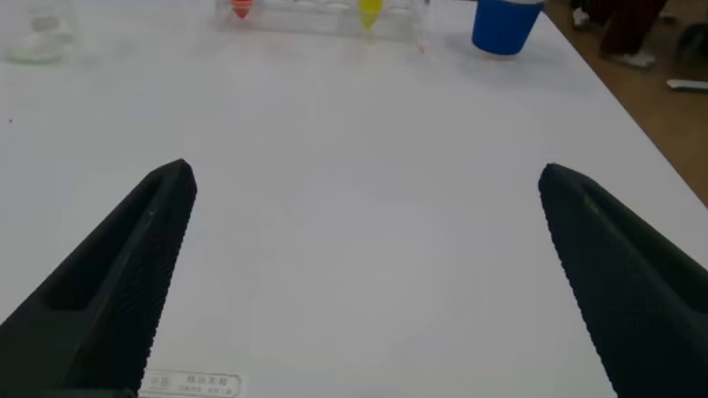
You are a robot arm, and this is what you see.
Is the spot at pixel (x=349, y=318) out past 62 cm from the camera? No
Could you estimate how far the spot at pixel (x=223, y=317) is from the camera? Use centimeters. Roughly 25 cm
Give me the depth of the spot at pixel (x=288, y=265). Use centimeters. Roughly 28 cm
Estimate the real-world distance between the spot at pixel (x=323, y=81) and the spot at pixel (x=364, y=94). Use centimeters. Roughly 4 cm
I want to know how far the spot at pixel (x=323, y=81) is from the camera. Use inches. Roughly 18 in
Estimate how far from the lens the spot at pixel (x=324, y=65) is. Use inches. Roughly 19 in
